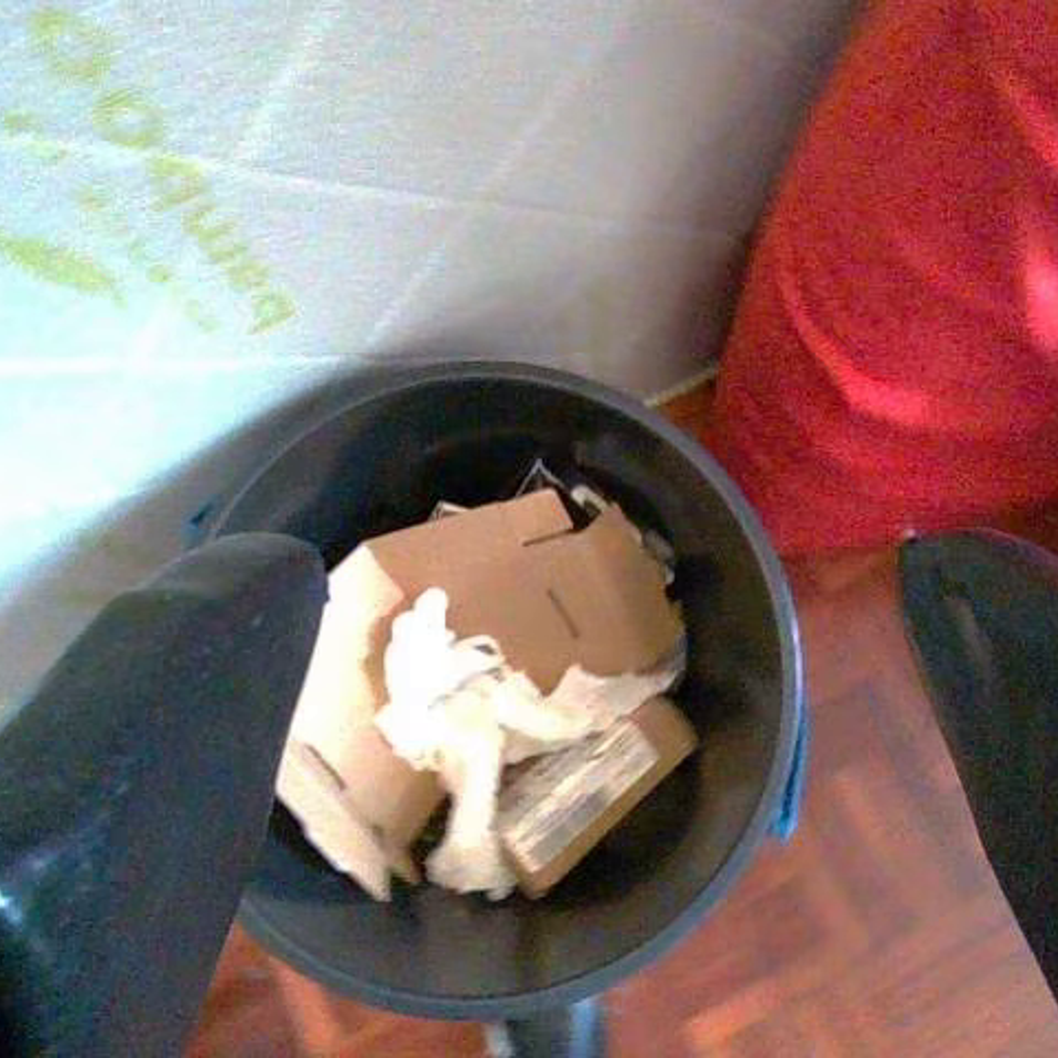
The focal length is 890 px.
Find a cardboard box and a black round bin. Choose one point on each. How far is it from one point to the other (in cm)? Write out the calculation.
Cardboard box: at (558, 805), depth: about 51.2 cm
Black round bin: at (422, 435), depth: about 48.6 cm
Offset across the image: about 22.3 cm
Depth offset = 51.2 - 48.6 = 2.6 cm
Straight-line distance = sqrt(offset across the image^2 + depth offset^2) = sqrt(22.3^2 + 2.6^2) = 22.5 cm
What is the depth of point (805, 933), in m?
0.664
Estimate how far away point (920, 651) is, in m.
0.099
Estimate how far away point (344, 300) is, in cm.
39.7
